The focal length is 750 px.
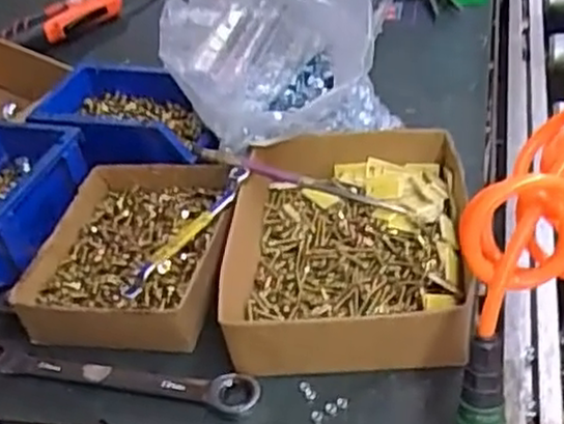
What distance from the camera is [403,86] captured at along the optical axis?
77.4 cm

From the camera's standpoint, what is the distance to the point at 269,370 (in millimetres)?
517

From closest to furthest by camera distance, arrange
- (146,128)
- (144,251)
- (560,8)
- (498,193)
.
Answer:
(498,193)
(144,251)
(146,128)
(560,8)

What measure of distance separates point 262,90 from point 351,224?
0.559 feet

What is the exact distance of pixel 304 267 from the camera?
57.7 cm

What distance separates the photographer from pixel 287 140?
64.3 cm

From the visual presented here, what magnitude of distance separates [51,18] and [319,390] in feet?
2.195

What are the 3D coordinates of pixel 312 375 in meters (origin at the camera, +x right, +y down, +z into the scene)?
(0.021, 0.114, 0.517)

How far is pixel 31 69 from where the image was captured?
2.778 feet

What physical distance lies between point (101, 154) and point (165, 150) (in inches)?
2.22

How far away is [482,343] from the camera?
0.380 meters

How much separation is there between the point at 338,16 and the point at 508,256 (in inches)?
12.37

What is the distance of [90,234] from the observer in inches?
25.47

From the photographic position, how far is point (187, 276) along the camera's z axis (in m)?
0.585

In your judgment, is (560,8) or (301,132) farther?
(560,8)

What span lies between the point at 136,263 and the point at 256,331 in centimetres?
14.9

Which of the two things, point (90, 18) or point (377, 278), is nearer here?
point (377, 278)

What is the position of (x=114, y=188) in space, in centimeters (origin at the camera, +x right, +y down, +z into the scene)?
(-14.6, -2.0, 68.3)

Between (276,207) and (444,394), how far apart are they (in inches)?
8.99

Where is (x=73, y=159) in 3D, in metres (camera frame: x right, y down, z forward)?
(-0.178, -0.044, 0.671)

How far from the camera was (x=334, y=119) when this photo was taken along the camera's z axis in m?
0.653

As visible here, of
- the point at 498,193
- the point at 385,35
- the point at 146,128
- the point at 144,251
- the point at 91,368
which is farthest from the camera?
the point at 385,35

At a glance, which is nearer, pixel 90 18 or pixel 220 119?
pixel 220 119
